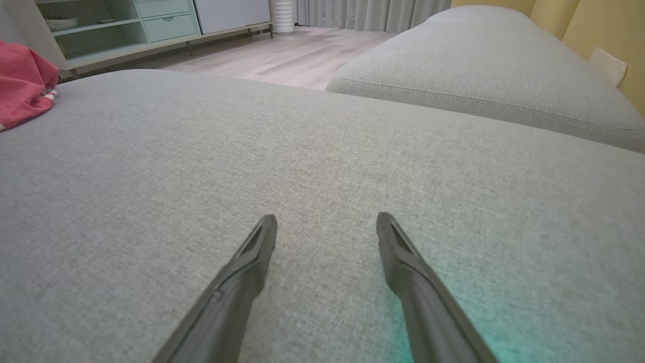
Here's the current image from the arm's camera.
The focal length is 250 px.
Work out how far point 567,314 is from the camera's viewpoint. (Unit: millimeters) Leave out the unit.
85

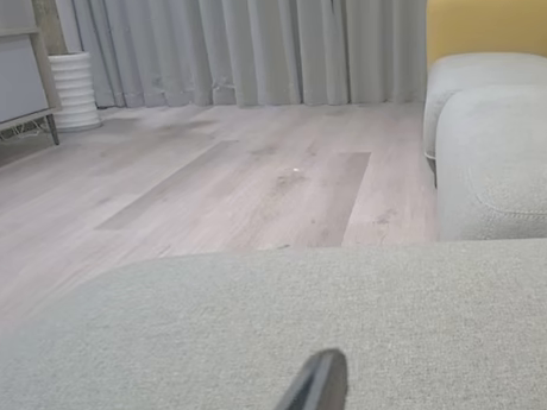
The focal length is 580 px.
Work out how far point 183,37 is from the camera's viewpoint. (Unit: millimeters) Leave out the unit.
4130

